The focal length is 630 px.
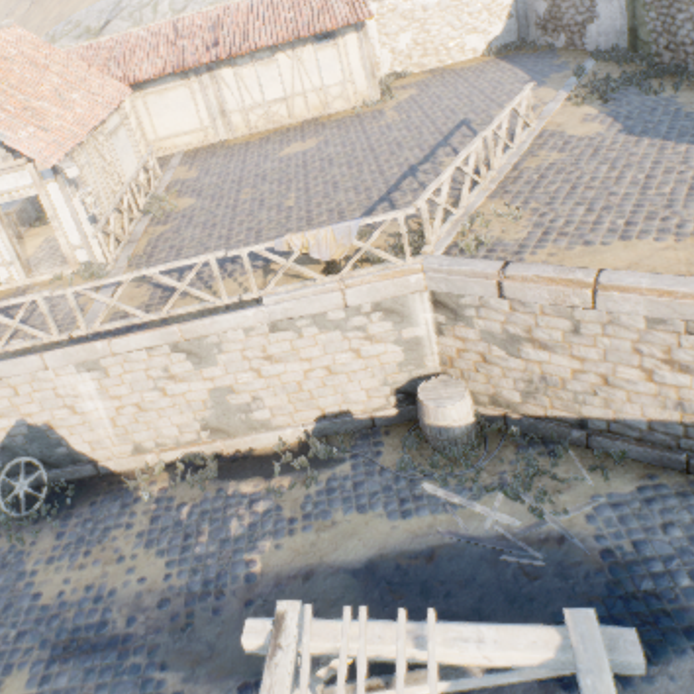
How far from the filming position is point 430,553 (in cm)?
1103

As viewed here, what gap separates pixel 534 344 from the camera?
11442mm

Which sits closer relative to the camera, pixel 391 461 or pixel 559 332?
pixel 559 332

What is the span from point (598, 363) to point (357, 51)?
1486 cm

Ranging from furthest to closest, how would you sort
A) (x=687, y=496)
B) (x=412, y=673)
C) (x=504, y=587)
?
1. (x=687, y=496)
2. (x=504, y=587)
3. (x=412, y=673)

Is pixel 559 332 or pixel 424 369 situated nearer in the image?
pixel 559 332

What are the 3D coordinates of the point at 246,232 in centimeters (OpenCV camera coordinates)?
(-247, -281, 1475)

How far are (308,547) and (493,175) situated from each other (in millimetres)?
8556

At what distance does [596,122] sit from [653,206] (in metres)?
5.01

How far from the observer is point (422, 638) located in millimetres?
6703

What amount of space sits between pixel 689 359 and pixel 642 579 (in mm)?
3182

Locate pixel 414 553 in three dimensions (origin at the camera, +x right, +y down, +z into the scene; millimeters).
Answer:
(981, 3188, 11072)

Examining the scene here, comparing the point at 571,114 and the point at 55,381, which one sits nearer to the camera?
the point at 55,381

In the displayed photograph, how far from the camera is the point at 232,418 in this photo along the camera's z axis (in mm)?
13262

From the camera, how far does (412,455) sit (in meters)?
12.7

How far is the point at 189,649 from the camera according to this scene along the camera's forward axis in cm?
1038

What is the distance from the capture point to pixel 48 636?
1094 centimetres

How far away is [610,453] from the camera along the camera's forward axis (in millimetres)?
11838

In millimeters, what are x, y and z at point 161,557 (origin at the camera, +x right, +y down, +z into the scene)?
(-3417, 3705, 11820)

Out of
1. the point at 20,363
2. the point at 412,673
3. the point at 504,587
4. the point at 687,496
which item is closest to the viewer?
the point at 412,673

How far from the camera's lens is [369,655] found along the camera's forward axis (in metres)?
6.79

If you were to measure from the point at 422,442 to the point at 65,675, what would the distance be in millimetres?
7195

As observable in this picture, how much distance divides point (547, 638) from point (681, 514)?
540 centimetres
